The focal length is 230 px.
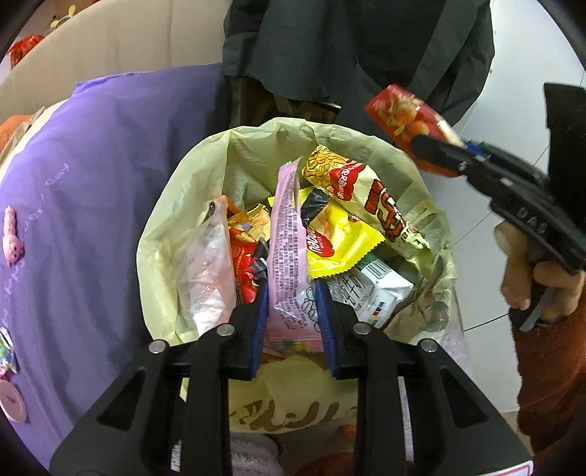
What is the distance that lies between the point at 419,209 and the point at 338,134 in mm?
96

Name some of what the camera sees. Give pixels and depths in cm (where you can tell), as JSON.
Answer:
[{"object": "pink round lid", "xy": [13, 401]}, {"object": "pink snack wrapper", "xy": [286, 252], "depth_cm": 11.2}, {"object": "purple bedspread", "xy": [91, 182]}, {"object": "pale yellow trash bag", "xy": [175, 234], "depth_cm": 11.8}, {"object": "pink toy", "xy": [11, 241]}]

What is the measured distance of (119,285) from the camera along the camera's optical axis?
145mm

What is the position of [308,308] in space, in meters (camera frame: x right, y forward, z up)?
(0.008, 0.102, -0.035)

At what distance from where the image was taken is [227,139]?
0.159 m

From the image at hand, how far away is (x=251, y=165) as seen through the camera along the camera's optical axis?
18.1 centimetres

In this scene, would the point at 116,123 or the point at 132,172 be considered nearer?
the point at 132,172

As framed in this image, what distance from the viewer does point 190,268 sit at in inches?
4.39

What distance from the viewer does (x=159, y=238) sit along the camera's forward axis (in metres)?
0.110

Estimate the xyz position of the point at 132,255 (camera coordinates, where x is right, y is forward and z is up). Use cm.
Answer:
(-13.9, 16.1, -1.9)

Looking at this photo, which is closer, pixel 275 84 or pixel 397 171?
pixel 397 171

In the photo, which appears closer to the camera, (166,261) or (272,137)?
(166,261)

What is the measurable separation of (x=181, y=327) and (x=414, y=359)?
0.330 ft

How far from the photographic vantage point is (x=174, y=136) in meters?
0.245

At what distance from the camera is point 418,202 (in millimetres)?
166

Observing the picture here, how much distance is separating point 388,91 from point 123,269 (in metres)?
0.246

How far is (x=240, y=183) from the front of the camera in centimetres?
18.4

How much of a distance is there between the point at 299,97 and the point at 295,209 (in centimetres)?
35.7
